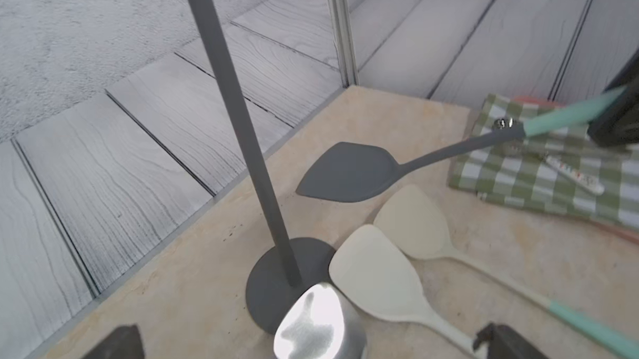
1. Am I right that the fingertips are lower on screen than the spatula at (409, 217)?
Yes.
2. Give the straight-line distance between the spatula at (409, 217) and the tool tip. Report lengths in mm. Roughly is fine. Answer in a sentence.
The gap from the gripper tips to the spatula at (409, 217) is around 428 mm.
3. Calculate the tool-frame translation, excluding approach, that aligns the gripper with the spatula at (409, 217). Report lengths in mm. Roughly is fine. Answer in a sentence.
Aligning the claw with the spatula at (409, 217) in the gripper's frame takes 152 mm right and 230 mm down.
